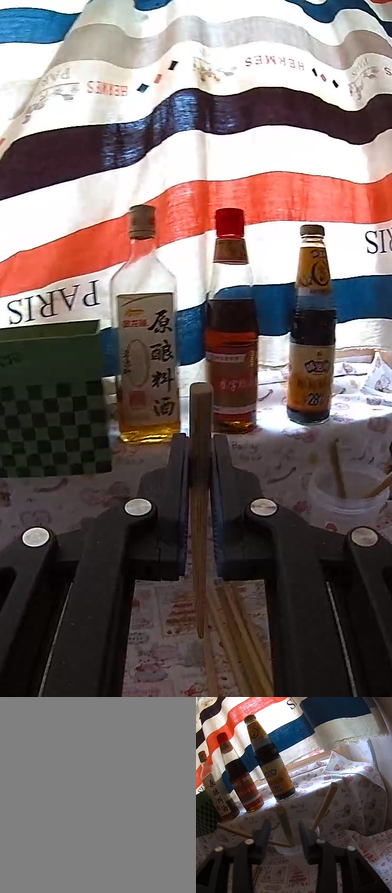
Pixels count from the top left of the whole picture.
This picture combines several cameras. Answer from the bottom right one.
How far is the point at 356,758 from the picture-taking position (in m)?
0.30

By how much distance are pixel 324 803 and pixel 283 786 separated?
14.5 cm

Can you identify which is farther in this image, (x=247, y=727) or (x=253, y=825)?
(x=253, y=825)

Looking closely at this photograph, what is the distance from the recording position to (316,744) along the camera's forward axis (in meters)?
0.26

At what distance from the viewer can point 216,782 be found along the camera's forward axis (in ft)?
0.82

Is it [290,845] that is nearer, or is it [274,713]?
[290,845]

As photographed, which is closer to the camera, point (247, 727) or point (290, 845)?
point (290, 845)

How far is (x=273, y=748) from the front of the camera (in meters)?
0.23

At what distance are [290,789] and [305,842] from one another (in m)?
0.19

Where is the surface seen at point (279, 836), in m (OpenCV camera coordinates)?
(-0.029, 0.086, 0.204)

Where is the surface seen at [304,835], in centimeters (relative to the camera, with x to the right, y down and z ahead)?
(1.0, 3.5, 8.6)

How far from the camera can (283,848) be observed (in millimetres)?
166

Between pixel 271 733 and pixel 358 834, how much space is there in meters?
0.36

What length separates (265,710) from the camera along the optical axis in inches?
8.32

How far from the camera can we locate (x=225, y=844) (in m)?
0.28

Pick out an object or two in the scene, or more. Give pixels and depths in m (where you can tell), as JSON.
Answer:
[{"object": "cup", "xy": [295, 847], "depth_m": 0.159}, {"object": "blurred chopstick", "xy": [284, 823]}]

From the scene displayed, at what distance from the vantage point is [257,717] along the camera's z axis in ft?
0.71

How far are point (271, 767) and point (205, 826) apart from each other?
0.932ft
